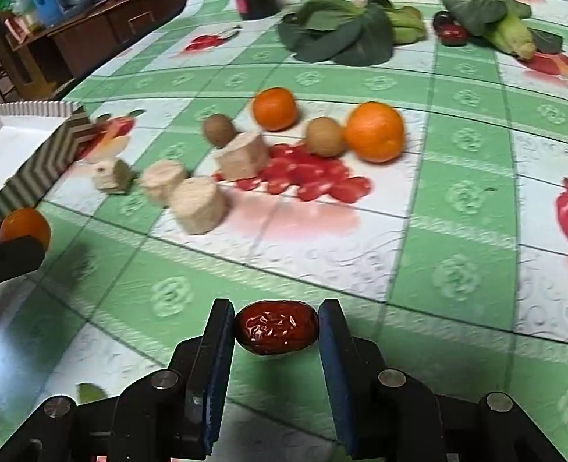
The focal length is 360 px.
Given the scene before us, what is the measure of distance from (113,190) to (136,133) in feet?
0.263

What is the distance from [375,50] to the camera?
284 mm

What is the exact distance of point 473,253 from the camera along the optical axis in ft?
0.491

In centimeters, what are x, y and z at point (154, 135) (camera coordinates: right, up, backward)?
(-10.4, 7.7, -26.8)

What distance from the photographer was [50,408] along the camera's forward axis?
0.201 ft

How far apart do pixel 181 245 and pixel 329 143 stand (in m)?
0.098

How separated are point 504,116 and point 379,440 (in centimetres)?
22.5

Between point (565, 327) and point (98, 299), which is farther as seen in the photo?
point (98, 299)

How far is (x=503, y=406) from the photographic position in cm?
6.4

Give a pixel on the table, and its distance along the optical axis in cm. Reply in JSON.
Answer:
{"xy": [471, 214], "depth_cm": 16.2}

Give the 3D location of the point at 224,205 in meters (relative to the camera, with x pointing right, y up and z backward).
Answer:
(-0.031, 0.014, -0.189)

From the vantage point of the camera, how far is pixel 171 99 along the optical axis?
0.302 m

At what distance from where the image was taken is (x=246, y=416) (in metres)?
0.125

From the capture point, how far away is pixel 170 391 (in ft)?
0.242

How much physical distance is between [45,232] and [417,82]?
0.886 feet

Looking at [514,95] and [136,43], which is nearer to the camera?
[514,95]

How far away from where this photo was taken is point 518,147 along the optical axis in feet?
0.604

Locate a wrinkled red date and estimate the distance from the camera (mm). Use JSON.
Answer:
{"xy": [277, 326], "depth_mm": 112}

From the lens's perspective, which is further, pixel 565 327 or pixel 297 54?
pixel 297 54
